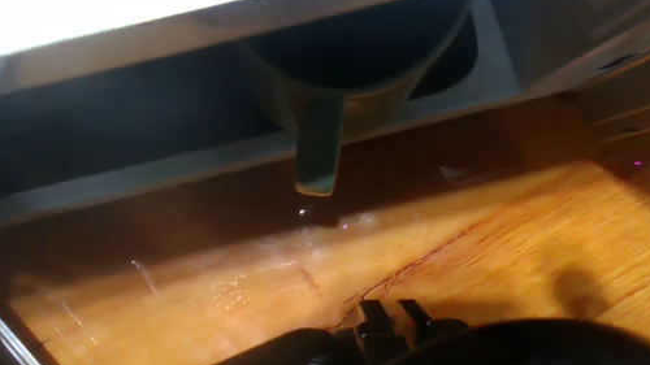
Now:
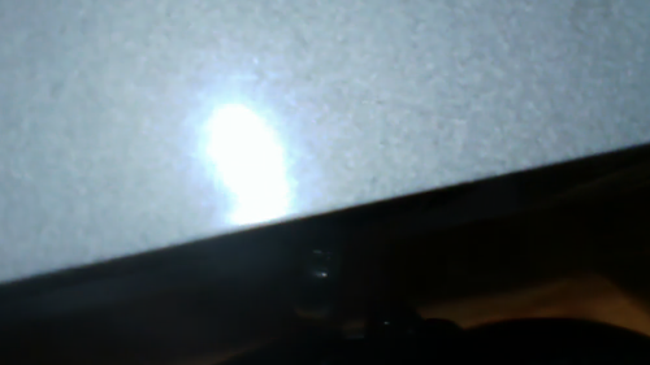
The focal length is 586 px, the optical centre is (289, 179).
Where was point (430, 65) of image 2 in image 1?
out of view
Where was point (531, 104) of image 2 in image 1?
out of view
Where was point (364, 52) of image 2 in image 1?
out of view
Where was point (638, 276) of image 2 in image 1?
[632, 164]
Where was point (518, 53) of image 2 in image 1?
out of view
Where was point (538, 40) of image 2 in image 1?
out of view
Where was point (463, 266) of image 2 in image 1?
[458, 159]
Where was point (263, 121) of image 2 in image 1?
out of view
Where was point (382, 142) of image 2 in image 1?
out of view
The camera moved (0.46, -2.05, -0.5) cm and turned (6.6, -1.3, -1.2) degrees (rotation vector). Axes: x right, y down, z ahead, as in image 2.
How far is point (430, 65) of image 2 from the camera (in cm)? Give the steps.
Same point in image 1: out of view, so can't triangulate
Depth ≈ 7.8 cm
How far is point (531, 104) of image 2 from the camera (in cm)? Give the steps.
Same point in image 1: out of view, so can't triangulate
Depth ≈ 7.7 cm
